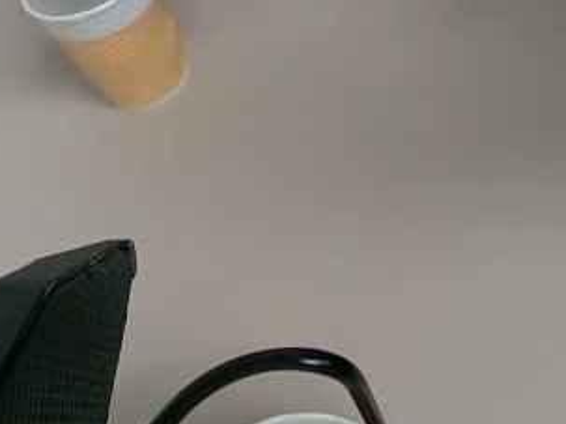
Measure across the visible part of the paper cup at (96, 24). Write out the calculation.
Real span ≈ 6.0 cm
Endpoints: (57, 39), (164, 1)
Apparent span = √((164 - 57)² + (39 - 1)²) = 114 px
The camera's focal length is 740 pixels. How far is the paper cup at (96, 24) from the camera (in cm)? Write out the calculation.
Depth = focal length × real span / apparent span = 740 × 6.0 / 114 = 38.9 cm
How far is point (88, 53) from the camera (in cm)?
39.4
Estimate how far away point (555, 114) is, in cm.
36.8
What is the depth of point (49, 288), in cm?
7.7
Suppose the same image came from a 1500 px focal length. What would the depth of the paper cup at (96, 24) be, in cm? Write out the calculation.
Depth = focal length × real span / apparent span = 1500 × 6.0 / 114 = 78.9 cm
